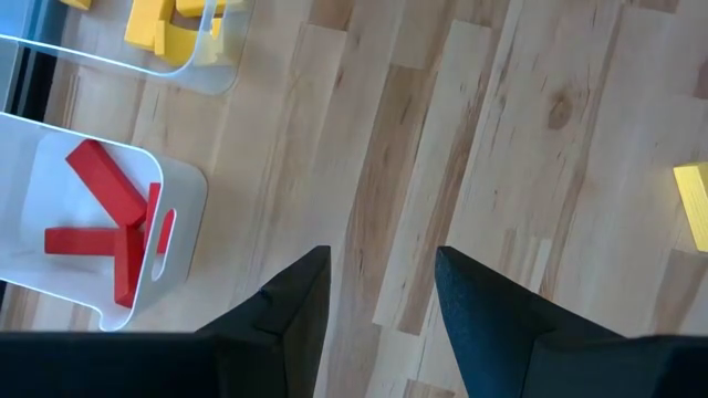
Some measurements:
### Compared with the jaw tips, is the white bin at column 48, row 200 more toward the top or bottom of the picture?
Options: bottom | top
top

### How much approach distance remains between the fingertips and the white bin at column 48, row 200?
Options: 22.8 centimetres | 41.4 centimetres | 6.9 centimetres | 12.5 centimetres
22.8 centimetres

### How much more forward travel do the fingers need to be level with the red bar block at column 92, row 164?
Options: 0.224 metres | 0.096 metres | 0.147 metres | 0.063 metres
0.224 metres

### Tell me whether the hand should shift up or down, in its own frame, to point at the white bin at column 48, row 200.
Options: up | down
down

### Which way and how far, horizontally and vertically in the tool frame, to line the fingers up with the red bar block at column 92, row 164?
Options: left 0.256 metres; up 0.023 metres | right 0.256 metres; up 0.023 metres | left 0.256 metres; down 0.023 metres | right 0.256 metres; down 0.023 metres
left 0.256 metres; down 0.023 metres

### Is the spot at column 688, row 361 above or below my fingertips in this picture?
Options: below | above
below

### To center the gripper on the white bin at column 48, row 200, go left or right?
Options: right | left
left

